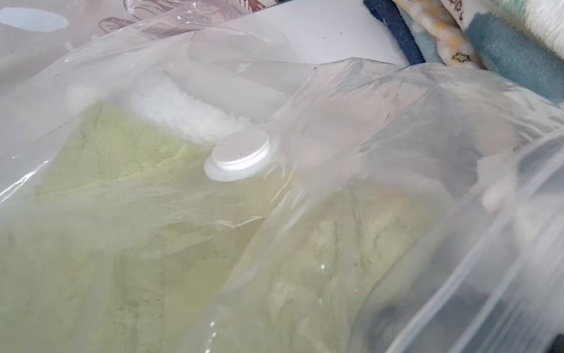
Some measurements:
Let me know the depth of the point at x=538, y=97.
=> Around 26.6 cm
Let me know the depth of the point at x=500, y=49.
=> Around 29.6 cm
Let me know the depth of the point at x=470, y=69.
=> Around 33.0 cm
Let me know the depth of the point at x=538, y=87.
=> Around 27.1 cm
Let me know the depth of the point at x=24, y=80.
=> Around 59.5 cm
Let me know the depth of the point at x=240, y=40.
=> Around 52.6 cm
